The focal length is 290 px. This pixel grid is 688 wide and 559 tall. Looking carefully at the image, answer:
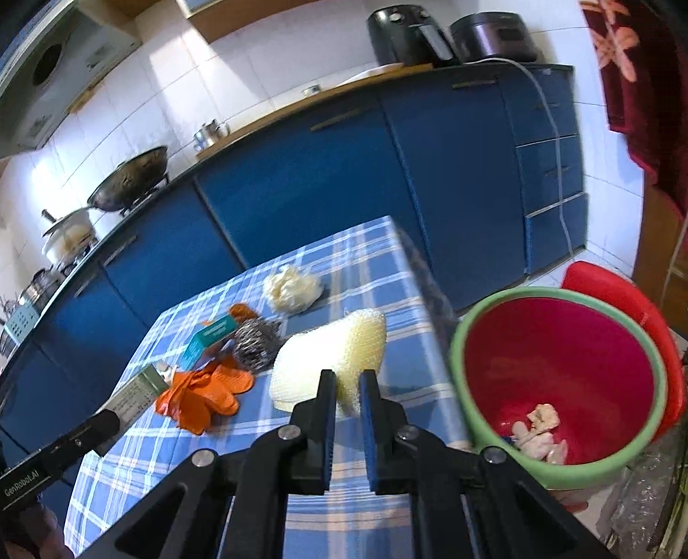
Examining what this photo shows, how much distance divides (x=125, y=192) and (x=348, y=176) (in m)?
0.68

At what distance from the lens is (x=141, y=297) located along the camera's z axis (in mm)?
659

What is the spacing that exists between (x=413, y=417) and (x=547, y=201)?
97.9 cm

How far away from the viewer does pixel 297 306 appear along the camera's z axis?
317 millimetres

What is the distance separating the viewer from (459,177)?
0.69 metres

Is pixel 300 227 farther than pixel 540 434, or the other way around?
pixel 300 227

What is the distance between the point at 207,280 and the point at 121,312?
0.32 metres

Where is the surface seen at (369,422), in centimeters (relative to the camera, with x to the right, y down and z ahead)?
(0.9, 4.8, 8.7)

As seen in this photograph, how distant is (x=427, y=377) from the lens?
0.640ft

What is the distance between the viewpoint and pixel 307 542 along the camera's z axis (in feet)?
0.39

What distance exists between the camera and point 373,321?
16.8 cm

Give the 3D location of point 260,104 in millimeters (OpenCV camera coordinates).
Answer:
(-325, -695, 928)

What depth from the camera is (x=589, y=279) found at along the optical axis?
282mm

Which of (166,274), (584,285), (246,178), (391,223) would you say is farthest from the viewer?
(166,274)

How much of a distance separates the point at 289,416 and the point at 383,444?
6.45 inches

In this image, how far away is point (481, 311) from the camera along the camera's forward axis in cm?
28.8

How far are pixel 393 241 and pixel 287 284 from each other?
6.29 inches

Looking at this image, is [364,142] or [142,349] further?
[364,142]

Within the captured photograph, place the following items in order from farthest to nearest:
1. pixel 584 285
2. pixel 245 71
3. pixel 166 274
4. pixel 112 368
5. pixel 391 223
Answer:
pixel 245 71 > pixel 112 368 > pixel 166 274 > pixel 391 223 > pixel 584 285

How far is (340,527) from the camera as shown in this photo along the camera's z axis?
0.406ft

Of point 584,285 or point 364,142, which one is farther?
point 364,142

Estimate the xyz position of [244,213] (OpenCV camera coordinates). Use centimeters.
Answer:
(-23.5, -16.0, 63.4)

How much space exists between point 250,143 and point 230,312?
1.458ft
